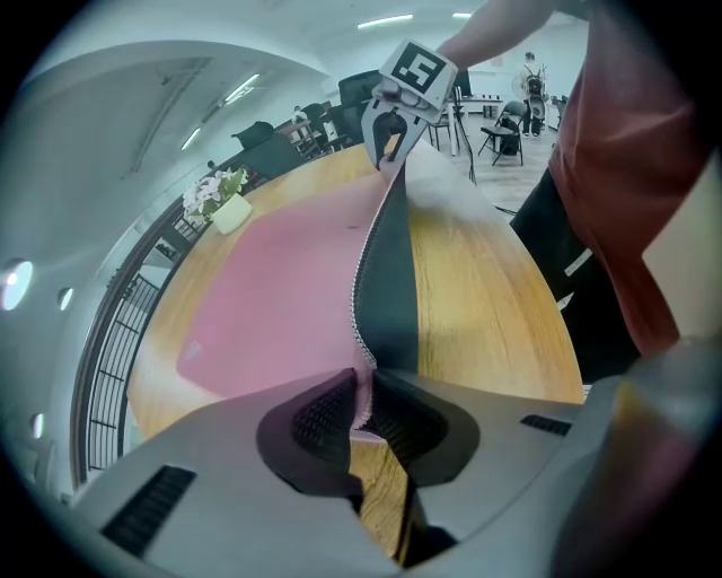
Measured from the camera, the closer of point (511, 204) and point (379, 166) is point (379, 166).
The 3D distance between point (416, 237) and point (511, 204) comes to 162.9 centimetres.
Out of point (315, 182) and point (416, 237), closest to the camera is point (416, 237).
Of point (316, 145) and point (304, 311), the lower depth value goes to point (304, 311).
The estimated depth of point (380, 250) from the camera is 14.8 centimetres.
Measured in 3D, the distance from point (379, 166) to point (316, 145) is 280.9 centimetres.
